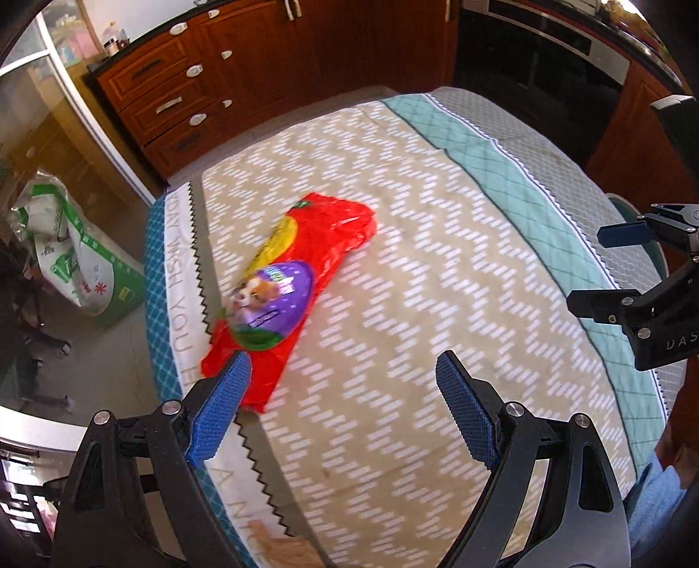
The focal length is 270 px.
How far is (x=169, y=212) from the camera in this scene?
0.934ft

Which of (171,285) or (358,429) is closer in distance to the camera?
(358,429)

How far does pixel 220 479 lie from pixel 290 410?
3.39 inches

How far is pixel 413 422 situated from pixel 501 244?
17.1cm

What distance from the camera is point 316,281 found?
0.181m

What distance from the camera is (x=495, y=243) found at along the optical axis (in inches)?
8.46

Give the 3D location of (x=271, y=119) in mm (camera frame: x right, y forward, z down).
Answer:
(-337, 1087, -794)

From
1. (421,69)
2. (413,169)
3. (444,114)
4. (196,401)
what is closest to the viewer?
(196,401)

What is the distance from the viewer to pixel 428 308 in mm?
196

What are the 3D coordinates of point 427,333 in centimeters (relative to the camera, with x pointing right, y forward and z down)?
(6.3, 18.8, 3.6)

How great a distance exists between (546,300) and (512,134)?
0.258m

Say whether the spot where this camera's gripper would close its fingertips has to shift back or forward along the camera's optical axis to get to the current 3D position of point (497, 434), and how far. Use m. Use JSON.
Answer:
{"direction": "back", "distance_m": 0.070}

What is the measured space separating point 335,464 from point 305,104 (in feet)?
4.584

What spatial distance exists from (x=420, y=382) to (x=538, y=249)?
17.3 centimetres

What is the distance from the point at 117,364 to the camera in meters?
0.708

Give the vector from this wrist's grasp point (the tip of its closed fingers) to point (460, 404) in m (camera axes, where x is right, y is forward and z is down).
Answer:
(0.044, -0.045, 0.010)

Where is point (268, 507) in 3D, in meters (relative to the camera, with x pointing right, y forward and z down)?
(-0.053, 0.141, 0.163)

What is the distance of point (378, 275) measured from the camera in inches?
8.39

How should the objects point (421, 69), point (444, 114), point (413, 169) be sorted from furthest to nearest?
point (421, 69) > point (444, 114) > point (413, 169)

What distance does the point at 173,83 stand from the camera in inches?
26.99

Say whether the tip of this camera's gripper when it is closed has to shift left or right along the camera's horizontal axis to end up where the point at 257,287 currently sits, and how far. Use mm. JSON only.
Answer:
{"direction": "left", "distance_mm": 51}

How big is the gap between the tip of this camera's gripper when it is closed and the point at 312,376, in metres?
0.066

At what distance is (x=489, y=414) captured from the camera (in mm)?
67

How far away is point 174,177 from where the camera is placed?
104.3 centimetres

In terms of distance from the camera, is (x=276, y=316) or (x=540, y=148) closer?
(x=276, y=316)

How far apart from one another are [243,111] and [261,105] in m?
0.086
